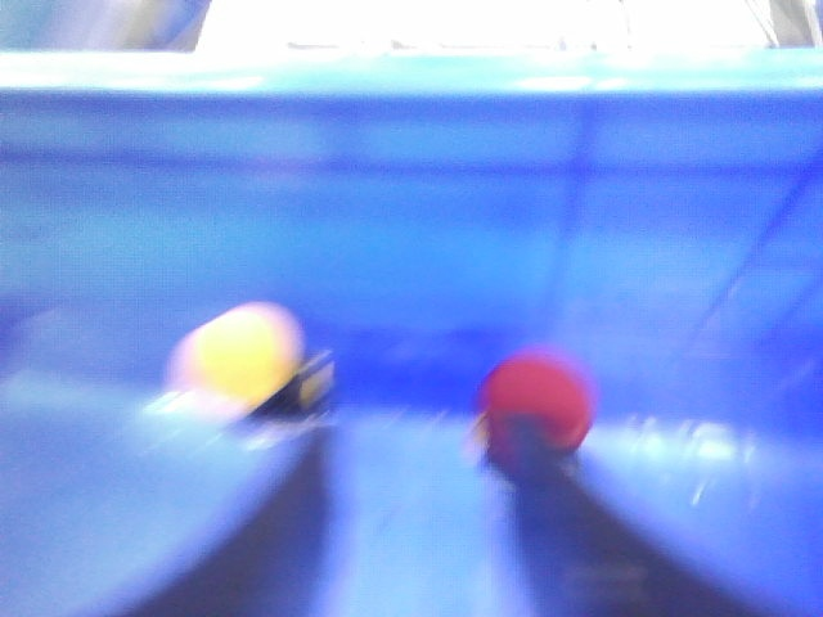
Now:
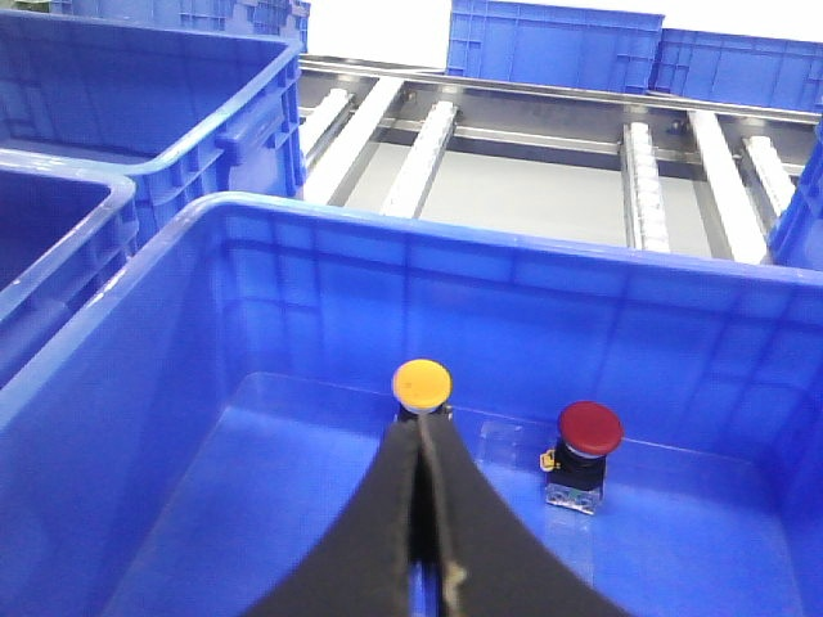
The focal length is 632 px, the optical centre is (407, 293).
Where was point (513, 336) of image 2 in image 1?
[400, 241]
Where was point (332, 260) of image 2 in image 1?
[34, 160]
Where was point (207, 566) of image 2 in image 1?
out of view
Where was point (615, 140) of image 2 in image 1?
out of view
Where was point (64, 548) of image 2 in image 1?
out of view
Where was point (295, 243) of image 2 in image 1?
out of view
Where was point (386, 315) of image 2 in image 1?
[181, 232]
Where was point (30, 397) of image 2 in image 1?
out of view
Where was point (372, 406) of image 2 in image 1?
hidden
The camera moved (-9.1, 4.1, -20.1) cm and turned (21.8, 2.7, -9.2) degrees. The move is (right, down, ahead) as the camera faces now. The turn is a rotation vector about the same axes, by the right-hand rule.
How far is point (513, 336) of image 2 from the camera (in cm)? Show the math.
Match in image 1: (400, 241)
Lens distortion: small
Corrected for the turn = (400, 241) rotated by (-21.8, -2.7, 9.2) degrees = (358, 483)
Disparity in x = 358 - 513 = -155 px
Pixels from centre = 358 - 407 = -49 px
Depth = (focal length * move right - pixels from centre * move ahead) / disparity = (632 * (-9.1) - (-49) * (-20.1)) / (-155) = (-5751.2 - 984.9) / (-155) = -6736.1 / (-155) = 43.5 cm
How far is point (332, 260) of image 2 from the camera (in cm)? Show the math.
Match in image 1: (34, 160)
Lens distortion: small
Corrected for the turn = (34, 160) rotated by (-21.8, -2.7, 9.2) degrees = (10, 341)
Disparity in x = 10 - 332 = -322 px
Pixels from centre = 10 - 407 = -397 px
Depth = (focal length * move right - pixels from centre * move ahead) / disparity = (632 * (-9.1) - (-397) * (-20.1)) / (-322) = (-5751.2 - 7979.7) / (-322) = -13730.9 / (-322) = 42.6 cm
